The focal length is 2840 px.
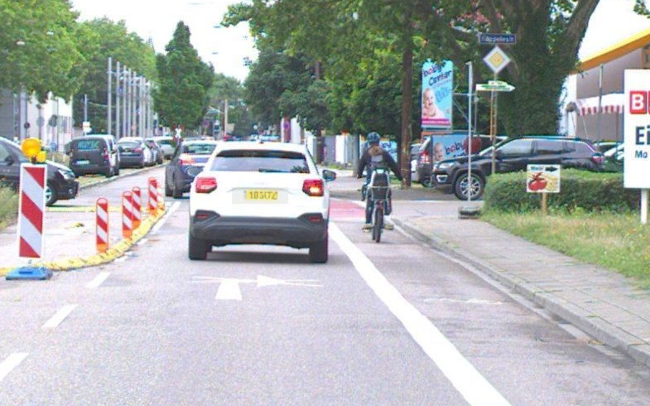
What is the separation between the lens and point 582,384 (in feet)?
64.7

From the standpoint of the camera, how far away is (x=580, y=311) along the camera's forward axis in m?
26.9

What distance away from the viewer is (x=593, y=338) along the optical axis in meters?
24.4

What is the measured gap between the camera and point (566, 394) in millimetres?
18666

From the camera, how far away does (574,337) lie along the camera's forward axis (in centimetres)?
2434

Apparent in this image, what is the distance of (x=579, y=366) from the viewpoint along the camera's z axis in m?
21.1

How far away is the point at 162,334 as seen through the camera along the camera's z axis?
76.9 feet

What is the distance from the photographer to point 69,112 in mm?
31481

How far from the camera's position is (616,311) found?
1042 inches

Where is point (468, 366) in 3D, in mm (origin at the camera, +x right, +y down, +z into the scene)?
(1046, 1188, 20749)
